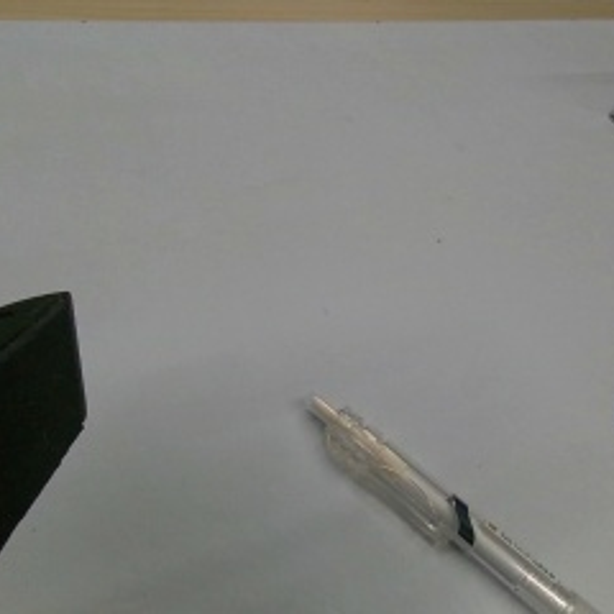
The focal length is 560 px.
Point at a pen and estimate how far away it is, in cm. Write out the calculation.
Pixel: (443, 510)
Endpoints: (425, 539), (458, 497)
Size in the image = √((458 − 425)² + (539 − 497)²) = 53 px
Real size ≈ 1.7 cm
Depth = focal length × real size ÷ size in the image = 560 × 1.7 ÷ 53 = 18.0 cm
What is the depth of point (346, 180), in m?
0.274
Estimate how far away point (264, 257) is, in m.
0.230
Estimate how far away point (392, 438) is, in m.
0.190
